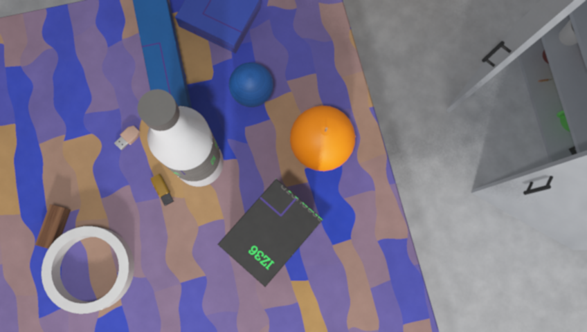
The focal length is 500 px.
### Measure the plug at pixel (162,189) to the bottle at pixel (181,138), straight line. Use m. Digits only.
0.179

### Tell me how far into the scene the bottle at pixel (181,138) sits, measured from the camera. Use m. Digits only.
0.443

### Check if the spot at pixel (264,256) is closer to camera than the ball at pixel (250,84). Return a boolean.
True

